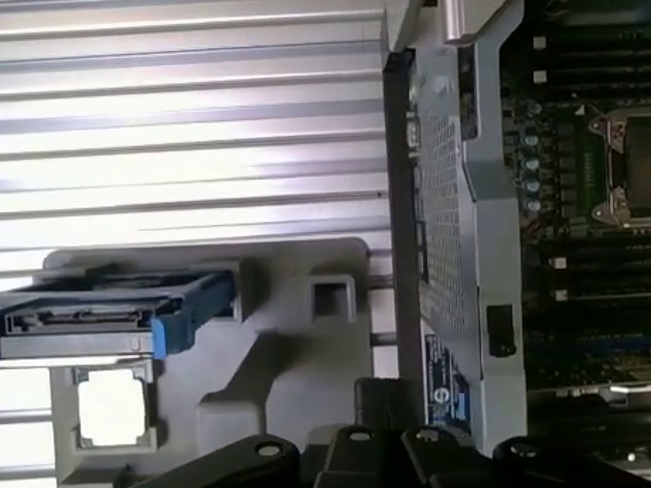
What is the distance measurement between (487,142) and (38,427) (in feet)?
1.16

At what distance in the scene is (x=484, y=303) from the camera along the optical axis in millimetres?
208

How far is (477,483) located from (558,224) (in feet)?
0.95

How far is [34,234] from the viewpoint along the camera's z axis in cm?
38.3

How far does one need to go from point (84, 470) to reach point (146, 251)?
0.15 m

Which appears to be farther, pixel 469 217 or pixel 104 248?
pixel 104 248

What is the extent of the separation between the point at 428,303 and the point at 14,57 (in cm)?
31.7

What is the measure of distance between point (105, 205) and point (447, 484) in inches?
13.33

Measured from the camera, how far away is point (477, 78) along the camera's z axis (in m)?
0.22

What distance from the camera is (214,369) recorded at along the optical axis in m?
0.38

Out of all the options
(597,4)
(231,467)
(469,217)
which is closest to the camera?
(231,467)

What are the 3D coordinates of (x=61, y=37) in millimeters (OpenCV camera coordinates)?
(-177, -138, 376)

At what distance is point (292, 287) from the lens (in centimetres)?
37.6

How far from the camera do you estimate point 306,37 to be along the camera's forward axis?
14.60 inches

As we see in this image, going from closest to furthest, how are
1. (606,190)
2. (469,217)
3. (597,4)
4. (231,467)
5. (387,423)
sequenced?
(231,467) < (387,423) < (469,217) < (597,4) < (606,190)

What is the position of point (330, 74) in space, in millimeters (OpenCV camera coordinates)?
(3, -113, 372)

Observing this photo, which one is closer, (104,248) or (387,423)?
(387,423)

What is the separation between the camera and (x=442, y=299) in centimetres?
28.5

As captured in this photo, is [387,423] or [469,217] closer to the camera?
[387,423]

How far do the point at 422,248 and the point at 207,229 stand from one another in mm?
144

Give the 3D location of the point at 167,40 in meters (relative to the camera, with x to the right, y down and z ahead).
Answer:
(-0.105, -0.136, 0.374)

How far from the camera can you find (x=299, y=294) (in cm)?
37.6

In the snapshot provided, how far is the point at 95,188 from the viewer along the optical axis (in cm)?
38.0
